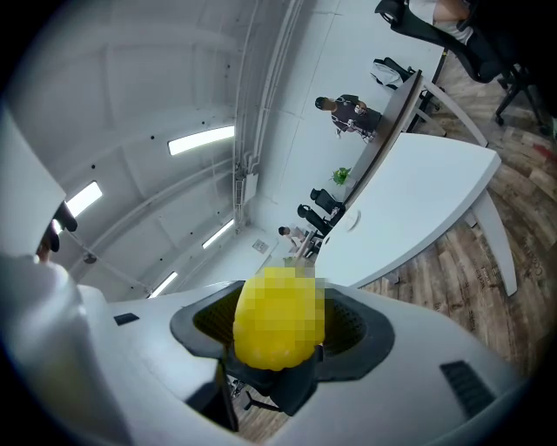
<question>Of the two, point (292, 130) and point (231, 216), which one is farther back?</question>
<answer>Point (231, 216).</answer>
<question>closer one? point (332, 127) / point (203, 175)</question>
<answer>Point (332, 127).</answer>
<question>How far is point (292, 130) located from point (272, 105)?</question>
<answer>~0.79 meters.</answer>
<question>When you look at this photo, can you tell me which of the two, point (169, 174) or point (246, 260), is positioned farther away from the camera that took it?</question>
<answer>Point (246, 260).</answer>
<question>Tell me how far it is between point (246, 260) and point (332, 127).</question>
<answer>~5.06 meters.</answer>
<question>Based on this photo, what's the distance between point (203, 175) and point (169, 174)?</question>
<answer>~0.87 meters.</answer>
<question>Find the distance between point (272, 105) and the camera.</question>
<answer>~2.59 meters.</answer>
